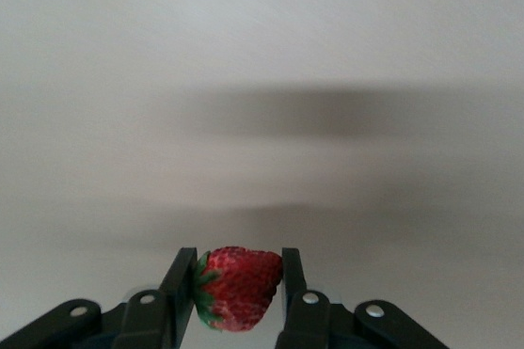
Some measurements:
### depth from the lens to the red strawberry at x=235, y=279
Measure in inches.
5.2 in

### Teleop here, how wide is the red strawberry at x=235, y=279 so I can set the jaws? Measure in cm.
3.1 cm

